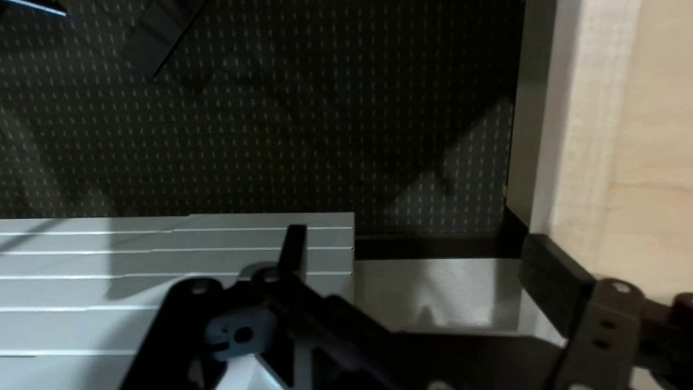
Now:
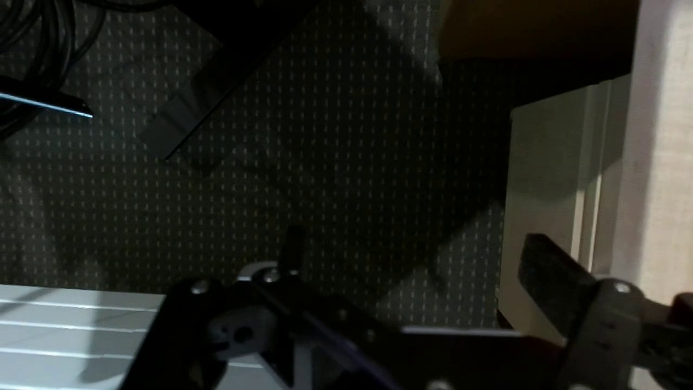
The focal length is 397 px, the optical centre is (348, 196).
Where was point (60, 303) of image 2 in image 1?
[73, 231]
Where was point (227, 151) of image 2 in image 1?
[218, 63]
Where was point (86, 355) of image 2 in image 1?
[108, 276]
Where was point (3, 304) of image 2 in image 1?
[16, 237]
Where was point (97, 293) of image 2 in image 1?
[107, 220]
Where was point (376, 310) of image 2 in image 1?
[384, 217]
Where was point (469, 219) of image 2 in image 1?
[477, 118]
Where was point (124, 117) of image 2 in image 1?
[100, 33]
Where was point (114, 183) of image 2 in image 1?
[103, 108]
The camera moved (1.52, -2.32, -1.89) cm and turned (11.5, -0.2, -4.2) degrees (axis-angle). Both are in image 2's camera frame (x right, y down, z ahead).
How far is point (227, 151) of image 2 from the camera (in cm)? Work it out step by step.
Match in image 1: (218, 63)
Lens distortion: small
Corrected for the turn = (218, 63) rotated by (-11.5, 0.2, 4.2) degrees = (232, 139)
Shift in y = 139 − 151 = -12 px
Pixels from centre = 139 − 196 = -57 px
Depth = (focal length × move down − pixels from centre × move ahead) / shift = (397 × (-2.32) − (-57) × (-1.89)) / (-12) = (-921.04 − 107.73) / (-12) = -1028.77 / (-12) = 85.7 cm
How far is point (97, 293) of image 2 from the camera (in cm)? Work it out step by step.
Match in image 1: (107, 220)
Lens distortion: small
Corrected for the turn = (107, 220) rotated by (-11.5, 0.2, 4.2) degrees = (98, 283)
Shift in y = 283 − 293 = -10 px
Pixels from centre = 283 − 196 = 87 px
Depth = (focal length × move down − pixels from centre × move ahead) / shift = (397 × (-2.32) − 87 × (-1.89)) / (-10) = (-921.04 − (-164.43)) / (-10) = -756.61 / (-10) = 75.7 cm
